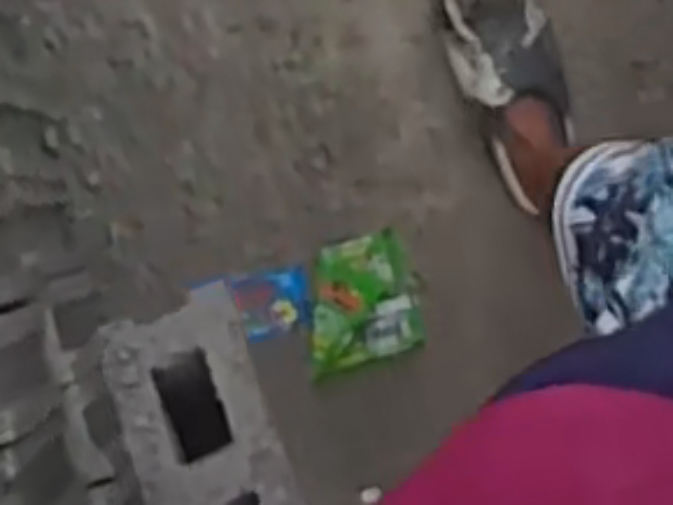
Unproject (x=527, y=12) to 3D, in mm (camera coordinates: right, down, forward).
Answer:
(199, -251, 1363)

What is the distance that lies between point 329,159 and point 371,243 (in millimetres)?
103

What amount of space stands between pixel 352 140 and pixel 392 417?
0.315 metres

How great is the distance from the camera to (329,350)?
1.468 m

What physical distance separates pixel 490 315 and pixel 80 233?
0.457 metres

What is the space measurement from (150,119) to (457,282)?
1.242 ft

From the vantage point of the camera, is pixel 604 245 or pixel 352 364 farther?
pixel 352 364

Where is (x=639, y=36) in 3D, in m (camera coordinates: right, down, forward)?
(0.338, -0.244, 1.445)

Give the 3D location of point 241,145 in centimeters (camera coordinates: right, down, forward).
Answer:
(-10.2, -11.7, 146.9)

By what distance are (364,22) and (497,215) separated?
0.838 ft

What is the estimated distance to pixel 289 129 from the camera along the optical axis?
1465mm

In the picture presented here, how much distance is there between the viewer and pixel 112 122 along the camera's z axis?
147.7 cm

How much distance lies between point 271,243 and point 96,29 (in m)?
0.293

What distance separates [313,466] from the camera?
58.63 inches

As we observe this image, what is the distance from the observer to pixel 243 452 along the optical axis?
911mm

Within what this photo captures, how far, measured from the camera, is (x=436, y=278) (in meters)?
1.466

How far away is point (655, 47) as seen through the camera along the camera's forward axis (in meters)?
1.442

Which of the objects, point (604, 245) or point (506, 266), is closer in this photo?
point (604, 245)

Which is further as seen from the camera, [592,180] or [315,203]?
[315,203]

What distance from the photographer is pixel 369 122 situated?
145.0cm

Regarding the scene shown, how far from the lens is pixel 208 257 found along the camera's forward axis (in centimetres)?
148.4
